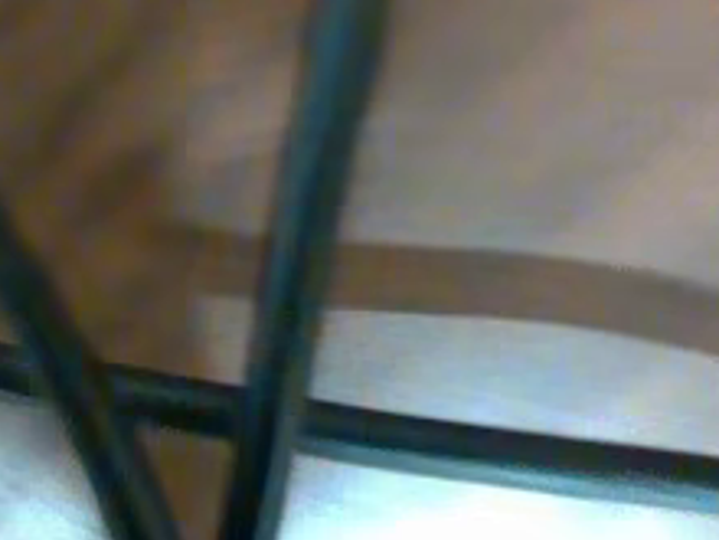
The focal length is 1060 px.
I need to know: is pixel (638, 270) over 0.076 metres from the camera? yes
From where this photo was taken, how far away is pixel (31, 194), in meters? about 0.085 metres
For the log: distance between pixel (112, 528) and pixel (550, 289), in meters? about 0.044 metres
